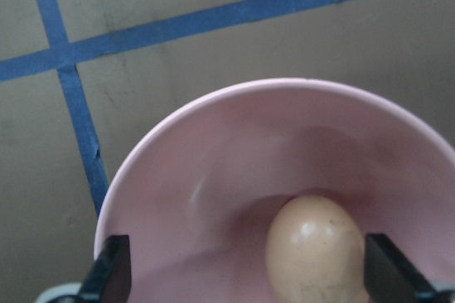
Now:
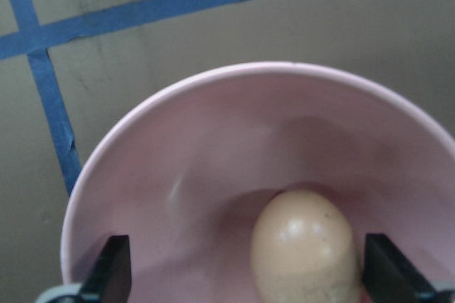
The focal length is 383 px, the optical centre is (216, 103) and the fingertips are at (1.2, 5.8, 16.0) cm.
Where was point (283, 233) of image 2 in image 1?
[294, 236]
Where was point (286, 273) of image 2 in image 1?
[298, 273]
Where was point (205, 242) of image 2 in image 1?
[222, 245]
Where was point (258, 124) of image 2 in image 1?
[272, 134]
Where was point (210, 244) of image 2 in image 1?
[227, 246]
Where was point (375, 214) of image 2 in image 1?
[384, 218]
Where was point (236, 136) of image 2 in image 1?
[251, 145]
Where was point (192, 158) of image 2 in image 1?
[210, 166]
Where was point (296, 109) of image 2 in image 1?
[307, 120]
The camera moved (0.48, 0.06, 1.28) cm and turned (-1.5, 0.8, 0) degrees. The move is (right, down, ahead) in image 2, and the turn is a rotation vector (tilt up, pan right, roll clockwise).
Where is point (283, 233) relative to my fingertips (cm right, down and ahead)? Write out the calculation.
In image 1: (294, 236)
Lens distortion: small
Corrected for the turn = (294, 236) rotated by (1.5, -0.8, 0) degrees = (288, 225)
Disparity in y = 225 − 233 = -8 px, too small to triangulate
Depth ≈ 14.1 cm
Right of the camera = (x − centre x) × depth / focal length = (283 − 216) × 14.1 / 383 = 2.5 cm
Down from the camera = (y − centre y) × depth / focal length = (233 − 103) × 14.1 / 383 = 4.8 cm
From the fingertips = (right, down, depth) − fingertips = (2.5, 4.8, 14.1) − (1.2, 5.8, 16.0) = (1.3, -1.0, -1.9) cm
If I closed now, would that point be between the fingertips? maybe
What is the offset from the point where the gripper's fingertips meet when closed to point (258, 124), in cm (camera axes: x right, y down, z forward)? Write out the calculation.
In image 1: (272, 134)
Lens distortion: small
Corrected for the turn = (272, 134) rotated by (1.5, -0.8, 0) degrees = (266, 124)
Disparity in x = 266 − 258 = 8 px, too small to triangulate
Depth ≈ 15.8 cm
Right of the camera = (x − centre x) × depth / focal length = (258 − 216) × 15.8 / 383 = 1.7 cm
Down from the camera = (y − centre y) × depth / focal length = (124 − 103) × 15.8 / 383 = 0.9 cm
From the fingertips = (right, down, depth) − fingertips = (1.7, 0.9, 15.8) − (1.2, 5.8, 16.0) = (0.5, -4.9, -0.2) cm
If I closed now, would that point be between the fingertips? no
